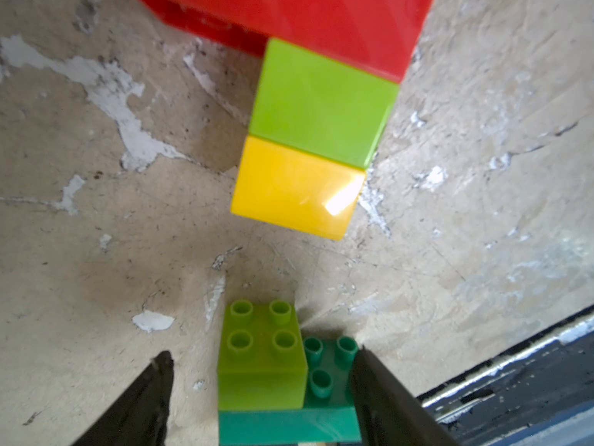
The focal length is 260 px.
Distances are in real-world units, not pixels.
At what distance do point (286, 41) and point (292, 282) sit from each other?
8.6 cm

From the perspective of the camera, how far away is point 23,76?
0.236 ft

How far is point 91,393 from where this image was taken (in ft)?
0.400

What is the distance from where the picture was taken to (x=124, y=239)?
0.316 feet

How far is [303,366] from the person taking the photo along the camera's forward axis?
92mm

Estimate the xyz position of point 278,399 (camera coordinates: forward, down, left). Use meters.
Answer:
(0.094, 0.059, 0.007)

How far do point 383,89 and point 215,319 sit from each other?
10.6 centimetres

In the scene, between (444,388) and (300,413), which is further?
(444,388)

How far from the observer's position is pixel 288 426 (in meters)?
0.100

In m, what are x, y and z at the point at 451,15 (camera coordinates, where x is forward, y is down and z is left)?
(0.088, -0.062, -0.048)

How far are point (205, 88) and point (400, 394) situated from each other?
0.342ft

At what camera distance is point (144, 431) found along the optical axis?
0.071m

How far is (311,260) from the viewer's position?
11.3 cm

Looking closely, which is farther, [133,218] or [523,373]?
[523,373]

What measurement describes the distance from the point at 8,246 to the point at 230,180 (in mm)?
91

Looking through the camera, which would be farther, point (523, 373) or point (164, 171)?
point (523, 373)

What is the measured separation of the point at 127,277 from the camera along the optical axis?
0.102 m

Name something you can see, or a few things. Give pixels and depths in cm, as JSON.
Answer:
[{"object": "dark green body brick", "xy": [329, 365], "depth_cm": 11.5}, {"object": "table", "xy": [21, 192], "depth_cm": 8.4}, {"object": "lime brick", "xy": [261, 377], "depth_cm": 8.9}]
